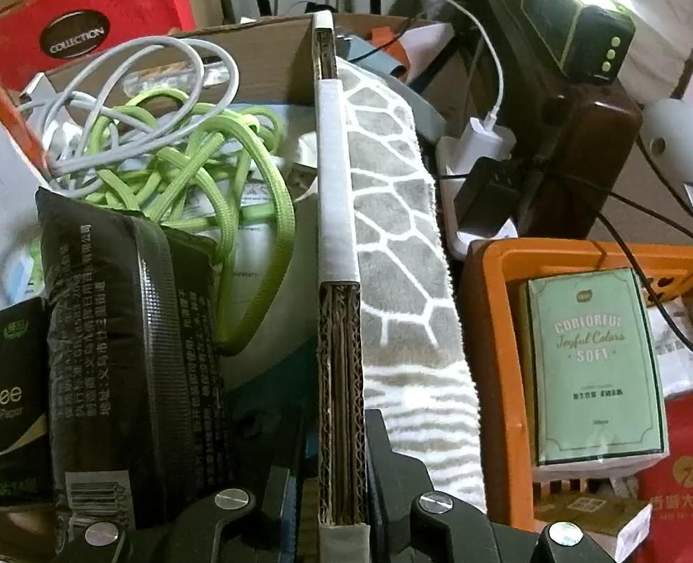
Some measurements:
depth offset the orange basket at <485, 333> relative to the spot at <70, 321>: 16 centimeters.
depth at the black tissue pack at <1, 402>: 10 centimeters.
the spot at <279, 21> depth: 20 centimeters.
